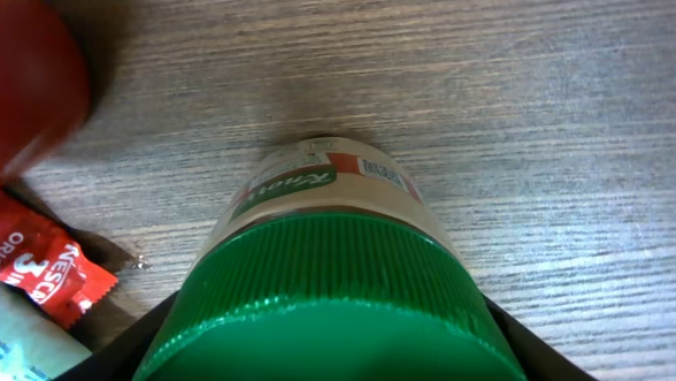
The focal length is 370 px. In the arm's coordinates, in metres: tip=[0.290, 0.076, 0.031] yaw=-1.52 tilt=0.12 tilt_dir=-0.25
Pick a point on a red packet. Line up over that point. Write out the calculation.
Red packet: pixel (24, 252)
Where the gripper would land: (327, 230)
Error right in the image ≈ -0.100 m
Error up in the image ≈ -0.001 m
Image right, in the arm's axes = (cos(yaw), sin(yaw)) = (cos(-1.52), sin(-1.52)) = (0.051, -0.999)
Image up, in the arm's axes = (-sin(yaw), cos(yaw)) = (0.999, 0.051)
Move = error right × image right + error up × image up = -0.100 × (0.051, -0.999) + (-0.001) × (0.999, 0.051) = (-0.006, 0.100) m
Target = tip + move = (0.290, 0.076) + (-0.006, 0.100) = (0.284, 0.176) m
Length of the move = √((-0.006)² + 0.100²) = 0.100 m
Already lined up (within 0.02 m)? 0.100 ≥ 0.02, so no
